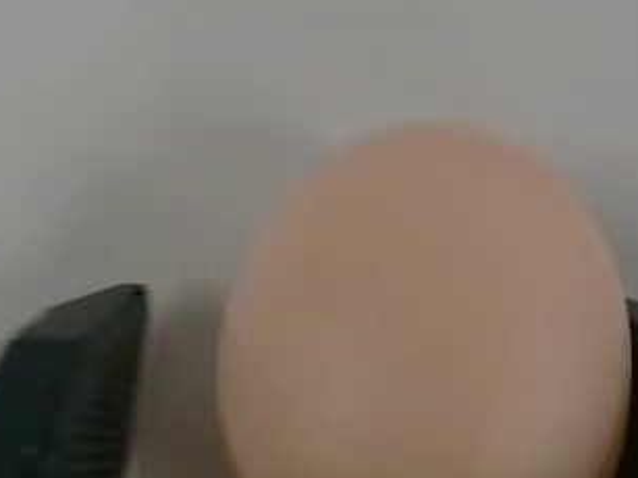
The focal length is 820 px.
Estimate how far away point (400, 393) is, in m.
0.075
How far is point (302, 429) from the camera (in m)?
0.075
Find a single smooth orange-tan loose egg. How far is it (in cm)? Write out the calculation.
Position in the image: (424, 366)
Edge pixels: (217, 377), (630, 377)
Size in the image = 630 − 217 = 413 px
Actual size ≈ 4.0 cm
Distance from the camera = focal length × actual size / size in the image = 820 × 4.0 / 413 = 7.9 cm
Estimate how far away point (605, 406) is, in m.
0.077
